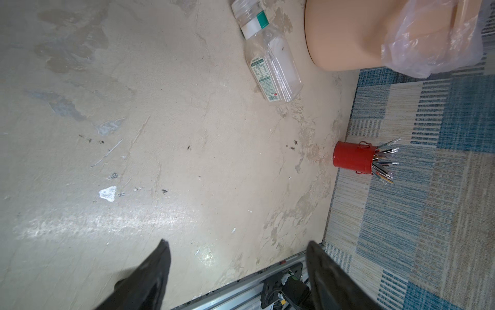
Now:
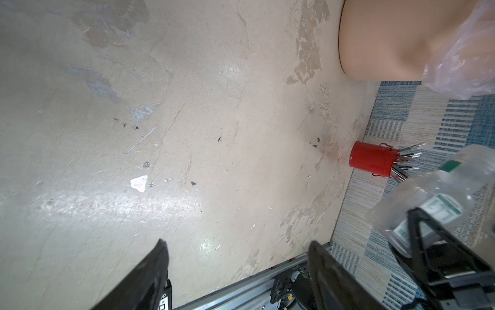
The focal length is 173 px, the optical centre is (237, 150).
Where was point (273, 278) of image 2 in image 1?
[262, 282]
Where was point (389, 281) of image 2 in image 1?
[381, 278]
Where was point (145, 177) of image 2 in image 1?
[114, 188]
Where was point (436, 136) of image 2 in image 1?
[412, 131]
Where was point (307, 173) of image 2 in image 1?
[287, 175]
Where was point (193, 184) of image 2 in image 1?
[165, 191]
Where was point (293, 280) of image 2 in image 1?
[283, 283]
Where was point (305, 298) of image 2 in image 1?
[296, 300]
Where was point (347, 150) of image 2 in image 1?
[329, 150]
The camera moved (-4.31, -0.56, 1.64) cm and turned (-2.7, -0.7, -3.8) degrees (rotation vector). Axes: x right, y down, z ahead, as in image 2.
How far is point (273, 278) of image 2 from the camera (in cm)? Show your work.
Match in image 1: (262, 282)
Lens distortion: small, but non-square pixels can throw off triangulation
Depth ≈ 42.8 cm
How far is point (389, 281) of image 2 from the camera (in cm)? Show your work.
Match in image 1: (381, 278)
Lens distortion: small, but non-square pixels can throw off triangulation
Depth ≈ 58.0 cm
